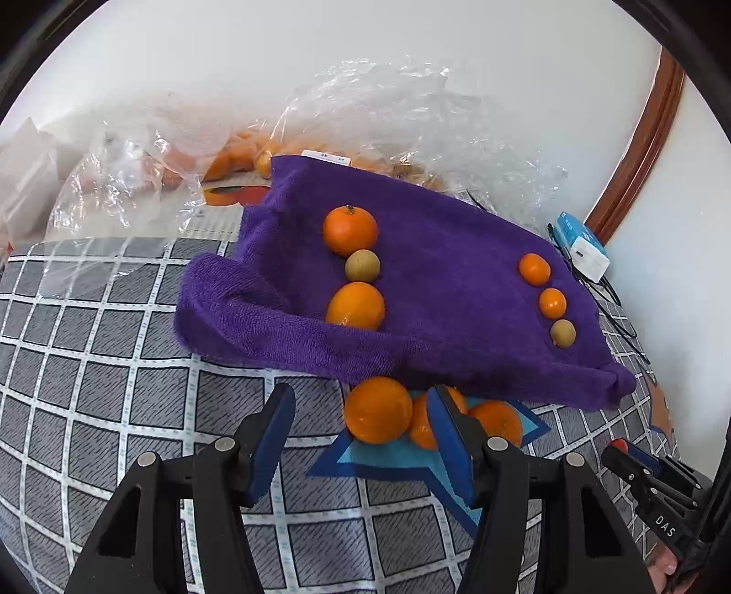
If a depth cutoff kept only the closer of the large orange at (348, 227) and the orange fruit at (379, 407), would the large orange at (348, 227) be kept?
No.

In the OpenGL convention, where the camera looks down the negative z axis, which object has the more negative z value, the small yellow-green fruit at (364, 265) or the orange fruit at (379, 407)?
The small yellow-green fruit.

